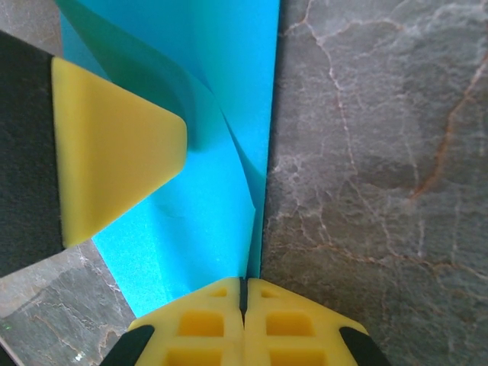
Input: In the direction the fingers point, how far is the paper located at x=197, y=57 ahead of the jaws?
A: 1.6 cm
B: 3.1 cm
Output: A: 1.6 cm
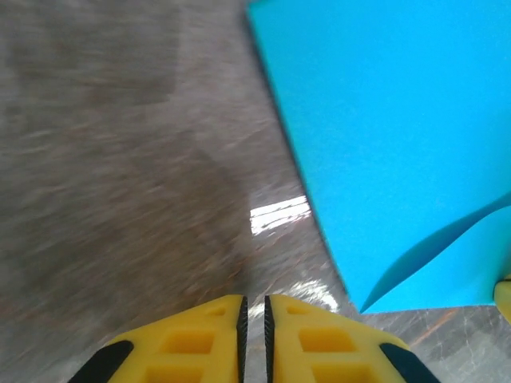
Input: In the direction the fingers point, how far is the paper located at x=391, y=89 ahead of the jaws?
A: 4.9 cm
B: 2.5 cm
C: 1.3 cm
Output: B: 2.5 cm
